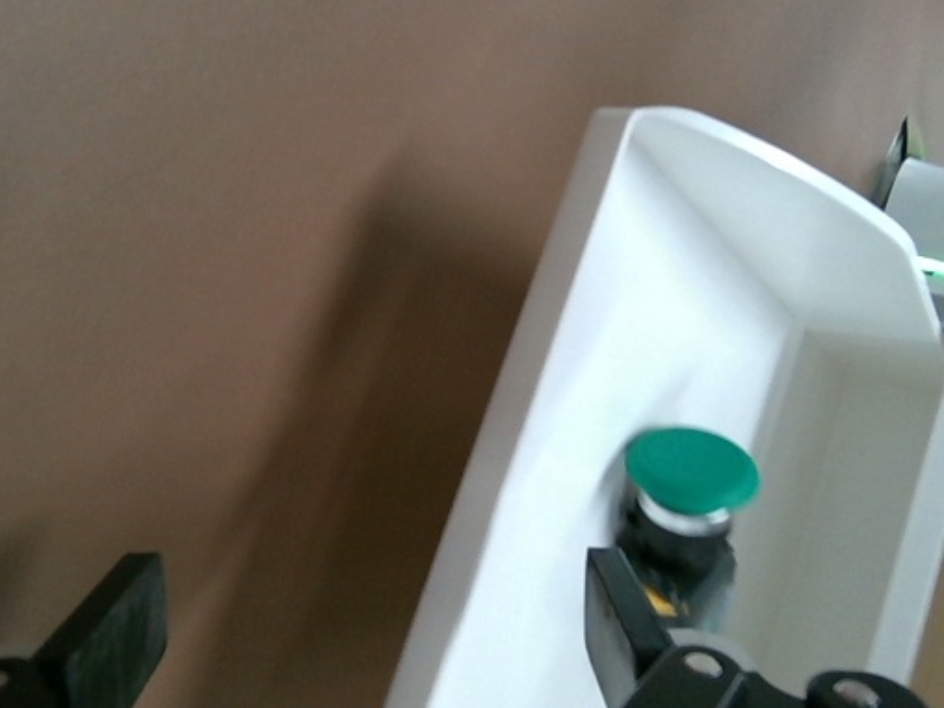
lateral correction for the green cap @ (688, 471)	Right by 0.092 m.
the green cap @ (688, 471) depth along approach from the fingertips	0.057 m.
